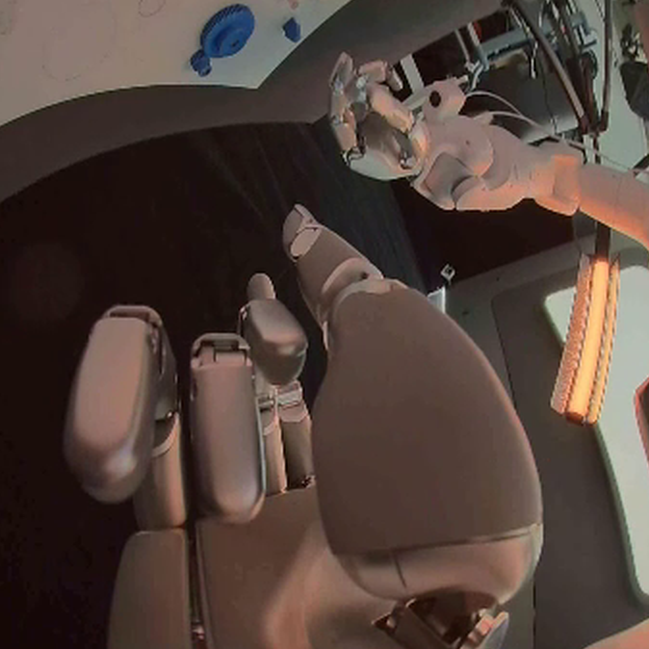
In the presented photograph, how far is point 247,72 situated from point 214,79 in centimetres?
5.5

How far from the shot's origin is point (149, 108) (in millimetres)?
244

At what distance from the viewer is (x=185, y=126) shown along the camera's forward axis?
0.343 m

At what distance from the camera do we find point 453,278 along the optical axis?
2540mm

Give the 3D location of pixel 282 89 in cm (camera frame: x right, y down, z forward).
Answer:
(-8.4, -37.2, 43.2)

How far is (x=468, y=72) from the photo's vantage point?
0.984 m

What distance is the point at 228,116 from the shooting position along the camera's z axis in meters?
0.409

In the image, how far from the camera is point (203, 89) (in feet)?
0.941

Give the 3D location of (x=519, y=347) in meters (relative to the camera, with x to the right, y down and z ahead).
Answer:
(1.421, 0.128, 1.579)

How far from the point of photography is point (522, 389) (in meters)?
1.361

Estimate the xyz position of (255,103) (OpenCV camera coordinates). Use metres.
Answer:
(-0.134, -0.341, 0.423)

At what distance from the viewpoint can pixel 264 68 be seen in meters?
0.322

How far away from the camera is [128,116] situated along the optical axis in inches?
8.90
